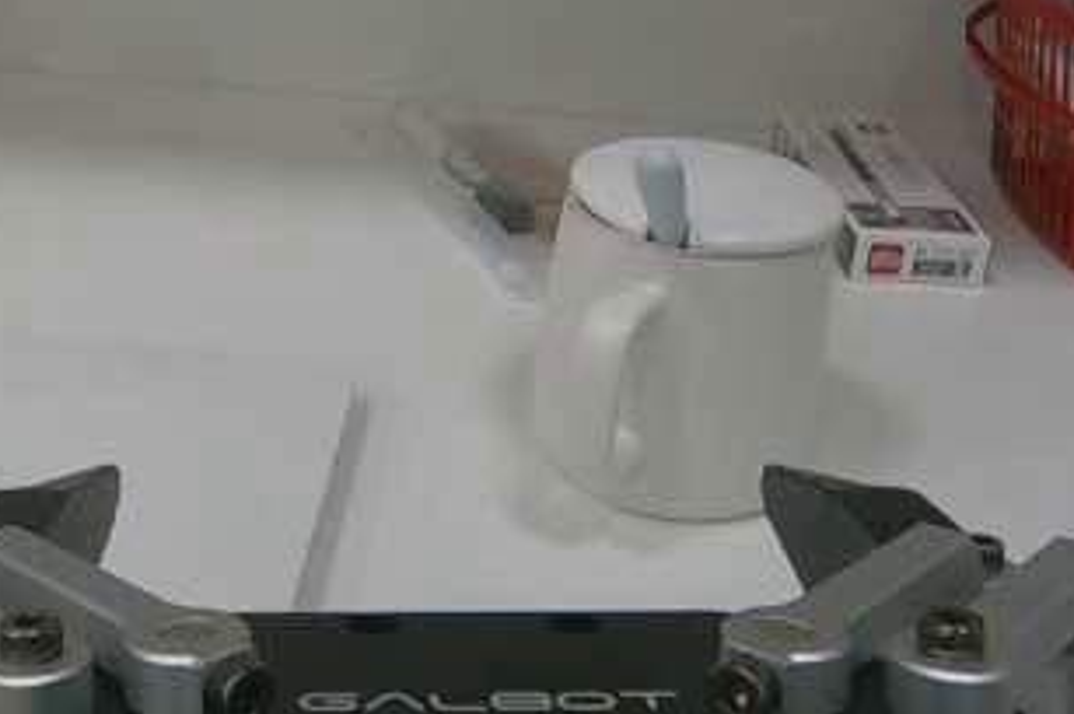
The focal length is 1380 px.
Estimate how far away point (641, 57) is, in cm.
75.3
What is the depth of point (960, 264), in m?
0.585
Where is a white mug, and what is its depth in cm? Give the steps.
Location: (683, 334)
Edges: (659, 516), (712, 145)
Size in the image = √((712 − 659)² + (516 − 145)²) = 375 px
Actual size ≈ 11.8 cm
Depth = focal length × actual size ÷ size in the image = 1380 × 11.8 ÷ 375 = 43.4 cm
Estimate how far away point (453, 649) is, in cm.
14.9
